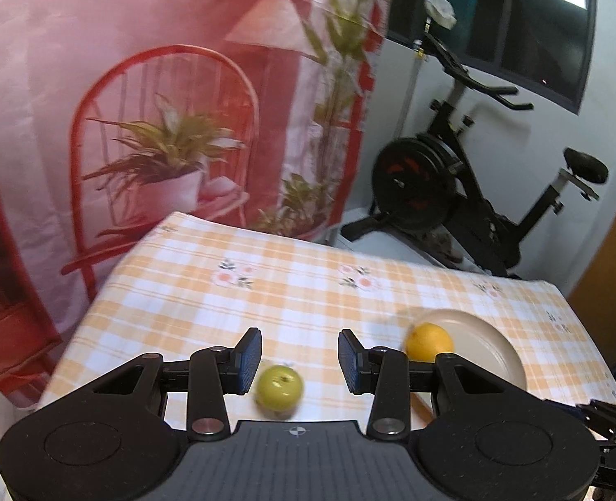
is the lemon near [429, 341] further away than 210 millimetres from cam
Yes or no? yes
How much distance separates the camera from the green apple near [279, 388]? 264 millimetres
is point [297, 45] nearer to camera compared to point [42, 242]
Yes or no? no
